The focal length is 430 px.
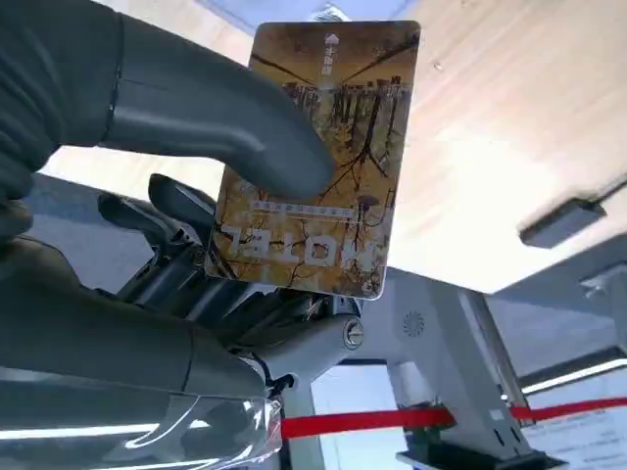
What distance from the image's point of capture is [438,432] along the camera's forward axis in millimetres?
1315

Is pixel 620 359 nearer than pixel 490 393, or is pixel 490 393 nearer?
pixel 490 393

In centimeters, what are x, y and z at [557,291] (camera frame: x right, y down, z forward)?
(184.8, 42.6, 313.4)

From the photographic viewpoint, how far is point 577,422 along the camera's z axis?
5.155 m

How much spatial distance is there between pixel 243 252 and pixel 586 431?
6459 mm

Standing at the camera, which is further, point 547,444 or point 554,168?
point 547,444

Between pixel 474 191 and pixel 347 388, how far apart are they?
3.350 metres

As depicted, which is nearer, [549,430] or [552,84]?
[552,84]

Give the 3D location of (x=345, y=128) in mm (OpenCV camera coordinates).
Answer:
(9, -30, 119)

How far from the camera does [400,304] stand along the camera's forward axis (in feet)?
4.984

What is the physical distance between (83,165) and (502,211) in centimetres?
35.4

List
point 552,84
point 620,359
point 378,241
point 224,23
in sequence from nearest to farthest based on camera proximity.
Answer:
point 378,241 → point 224,23 → point 552,84 → point 620,359

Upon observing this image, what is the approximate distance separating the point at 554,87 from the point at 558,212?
183 mm

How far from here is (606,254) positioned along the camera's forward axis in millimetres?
2713

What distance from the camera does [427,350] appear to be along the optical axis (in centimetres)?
141.5

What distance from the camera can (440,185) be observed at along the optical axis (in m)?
0.345

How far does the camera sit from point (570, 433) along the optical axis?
17.159 feet

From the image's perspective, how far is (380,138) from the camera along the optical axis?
0.379 ft

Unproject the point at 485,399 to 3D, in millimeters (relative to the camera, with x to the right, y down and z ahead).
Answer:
(530, 506, 1282)

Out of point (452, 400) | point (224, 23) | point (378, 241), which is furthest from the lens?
point (452, 400)

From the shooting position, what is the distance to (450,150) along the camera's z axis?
0.308 metres

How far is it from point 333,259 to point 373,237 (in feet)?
0.041

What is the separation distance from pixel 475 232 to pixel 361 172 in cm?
35.4
